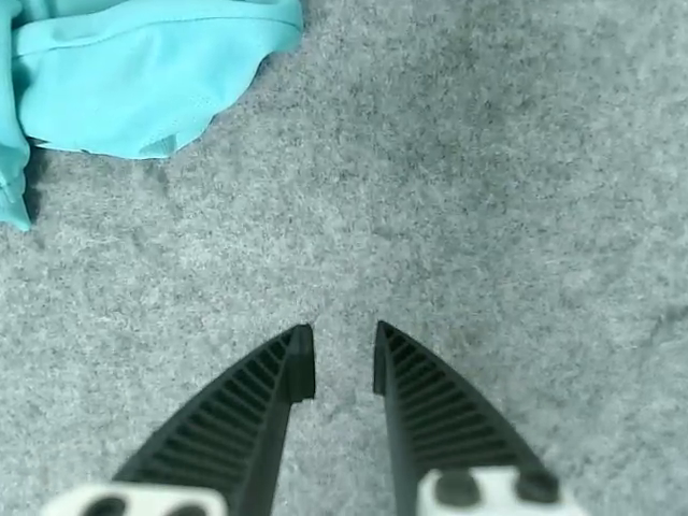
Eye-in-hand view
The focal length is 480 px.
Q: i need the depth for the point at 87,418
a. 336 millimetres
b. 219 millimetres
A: b.
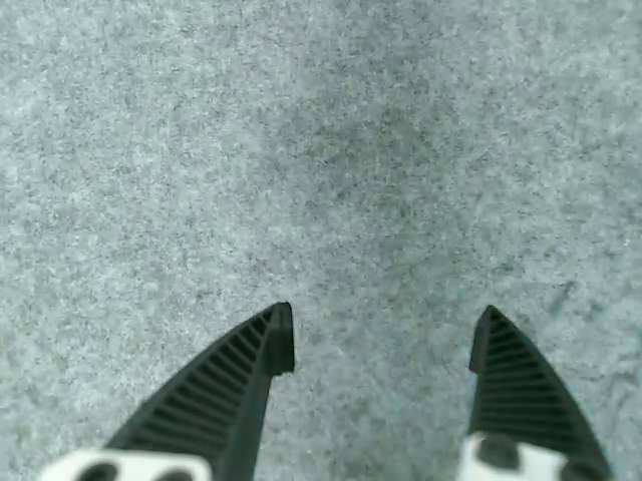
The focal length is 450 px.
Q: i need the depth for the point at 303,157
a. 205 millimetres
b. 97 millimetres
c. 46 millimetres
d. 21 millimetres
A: a.
